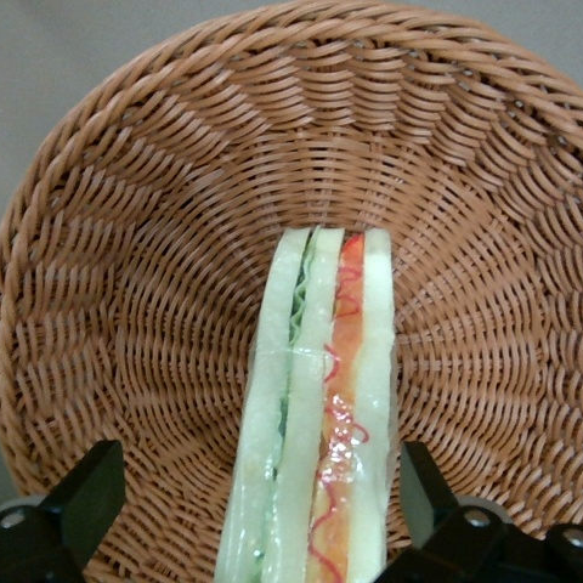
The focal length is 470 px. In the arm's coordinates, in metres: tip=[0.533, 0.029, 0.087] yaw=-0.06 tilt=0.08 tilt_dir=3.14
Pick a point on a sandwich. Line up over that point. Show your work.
Sandwich: pixel (322, 400)
Going straight down, the gripper lands at: (265, 448)
Error right in the picture ≈ 0.020 m
Error up in the picture ≈ 0.017 m
Picture right, in the arm's axes = (cos(yaw), sin(yaw)) = (cos(-0.06), sin(-0.06)) = (0.998, -0.060)
Picture up, in the arm's axes = (-sin(yaw), cos(yaw)) = (0.060, 0.998)
Move = error right · picture right + error up · picture up = 0.020 · (0.998, -0.060) + 0.017 · (0.060, 0.998) = (0.021, 0.016) m
Goal = tip + move = (0.533, 0.029) + (0.021, 0.016) = (0.554, 0.045) m
Length of the move = √(0.021² + 0.016²) = 0.026 m
Lined up before the move (within 0.02 m)? 0.026 ≥ 0.02, so no
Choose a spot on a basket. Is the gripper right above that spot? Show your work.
Basket: pixel (152, 243)
Going straight down, the gripper lands at: (265, 448)
Error right in the picture ≈ -0.066 m
Error up in the picture ≈ 0.067 m
Picture right, in the arm's axes = (cos(yaw), sin(yaw)) = (cos(-0.06), sin(-0.06)) = (0.998, -0.060)
Picture up, in the arm's axes = (-sin(yaw), cos(yaw)) = (0.060, 0.998)
Move = error right · picture right + error up · picture up = -0.066 · (0.998, -0.060) + 0.067 · (0.060, 0.998) = (-0.062, 0.071) m
Goal = tip + move = (0.533, 0.029) + (-0.062, 0.071) = (0.471, 0.100) m
Length of the move = √((-0.062)² + 0.071²) = 0.094 m
Lined up (within 0.02 m)? 0.094 ≥ 0.02, so no
